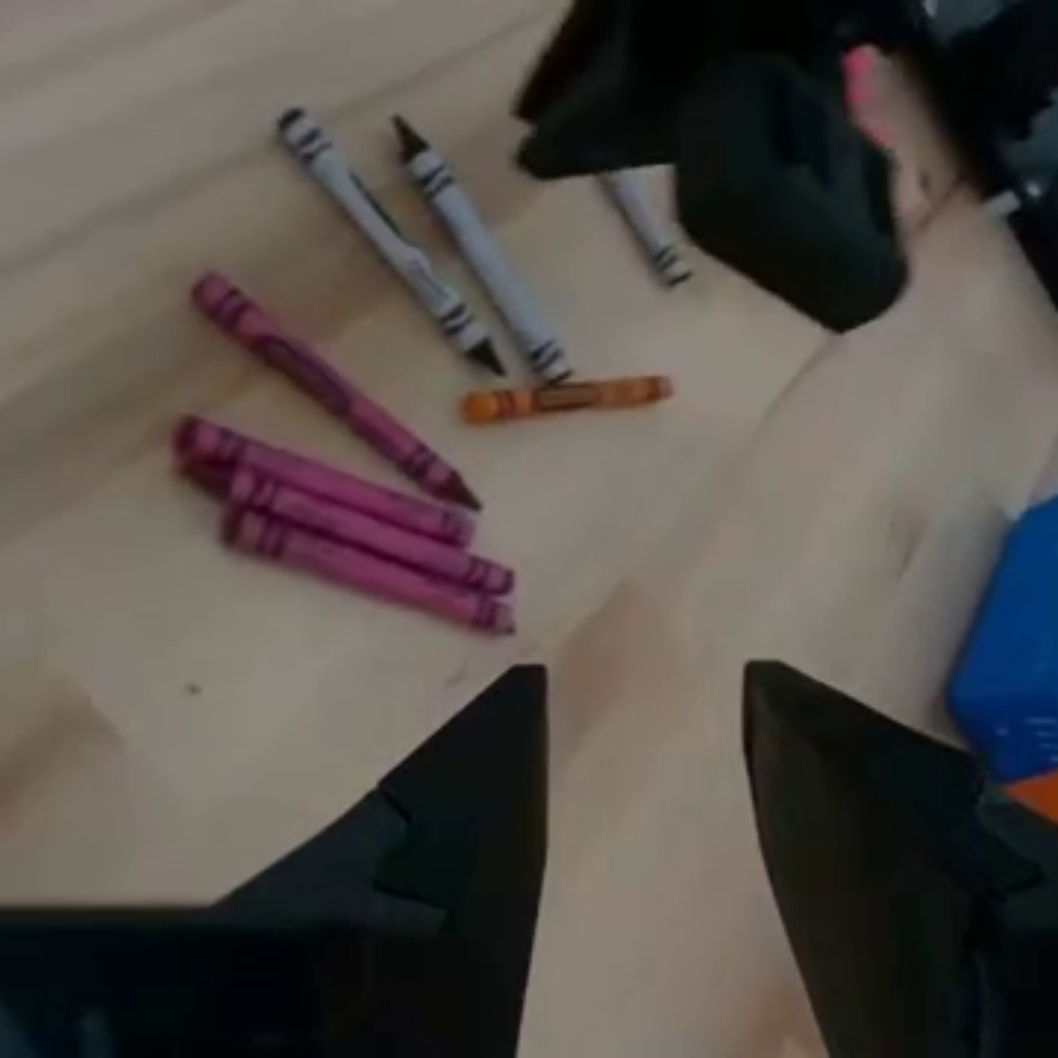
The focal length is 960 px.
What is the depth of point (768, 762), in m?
0.091
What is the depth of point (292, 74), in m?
0.266
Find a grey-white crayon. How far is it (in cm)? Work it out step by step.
Pixel: (427, 166)
Endpoints: (399, 119), (562, 381)
Apparent size = sqrt((562 - 399)^2 + (381 - 119)^2) = 309 px
Physical size ≈ 9.1 cm
Distance from the camera = focal length * physical size / apparent size = 960 * 9.1 / 309 = 28.3 cm
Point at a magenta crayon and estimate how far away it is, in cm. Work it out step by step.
Pixel: (230, 310)
Endpoints: (196, 282), (476, 506)
Apparent size = sqrt((476 - 196)^2 + (506 - 282)^2) = 359 px
Physical size ≈ 9.1 cm
Distance from the camera = focal length * physical size / apparent size = 960 * 9.1 / 359 = 24.3 cm
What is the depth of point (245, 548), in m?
0.226
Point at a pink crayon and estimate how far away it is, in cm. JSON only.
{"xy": [213, 451], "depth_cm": 22.4}
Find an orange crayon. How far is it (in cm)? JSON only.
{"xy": [498, 407], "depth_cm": 27.7}
